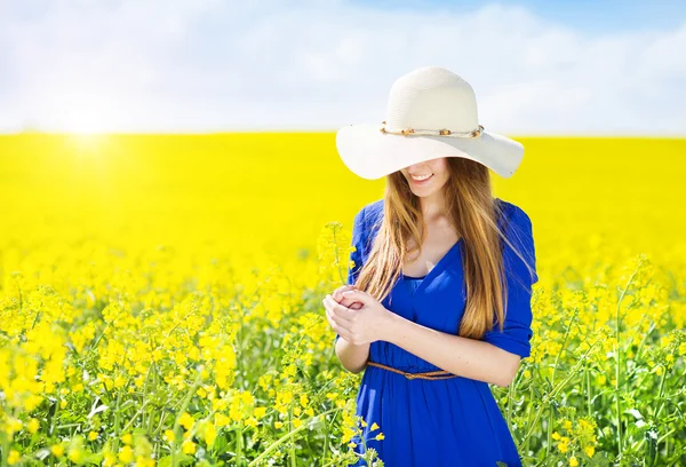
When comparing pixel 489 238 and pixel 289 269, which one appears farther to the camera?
pixel 289 269

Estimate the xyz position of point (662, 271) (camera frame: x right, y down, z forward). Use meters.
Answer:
(2.44, 0.29, 6.27)

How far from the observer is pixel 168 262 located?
6.89 m

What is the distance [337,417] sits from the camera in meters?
2.87

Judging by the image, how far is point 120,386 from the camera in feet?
7.52

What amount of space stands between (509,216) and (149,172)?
15644 mm

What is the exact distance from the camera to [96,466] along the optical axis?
2.54 meters

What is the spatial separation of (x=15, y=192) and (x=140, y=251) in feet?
24.2

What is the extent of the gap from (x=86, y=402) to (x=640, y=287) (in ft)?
7.20

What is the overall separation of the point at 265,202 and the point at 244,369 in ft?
32.2

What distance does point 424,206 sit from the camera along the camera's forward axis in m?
2.47

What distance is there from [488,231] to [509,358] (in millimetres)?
357

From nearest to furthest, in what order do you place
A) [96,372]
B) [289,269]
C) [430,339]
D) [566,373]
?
1. [430,339]
2. [96,372]
3. [566,373]
4. [289,269]

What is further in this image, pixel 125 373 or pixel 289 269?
pixel 289 269

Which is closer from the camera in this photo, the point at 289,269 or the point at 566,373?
the point at 566,373

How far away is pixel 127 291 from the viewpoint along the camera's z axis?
374 centimetres

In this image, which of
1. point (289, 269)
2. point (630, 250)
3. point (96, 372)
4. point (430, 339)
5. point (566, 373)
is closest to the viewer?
point (430, 339)

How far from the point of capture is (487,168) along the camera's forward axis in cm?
242

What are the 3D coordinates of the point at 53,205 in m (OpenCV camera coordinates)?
(-4.66, -0.45, 13.19)

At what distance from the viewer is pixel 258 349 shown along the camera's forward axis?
4.07 meters

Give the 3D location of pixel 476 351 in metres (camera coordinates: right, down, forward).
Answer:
(0.36, 0.32, 2.21)

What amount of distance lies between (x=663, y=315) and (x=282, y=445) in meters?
2.63

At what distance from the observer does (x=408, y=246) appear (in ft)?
7.97
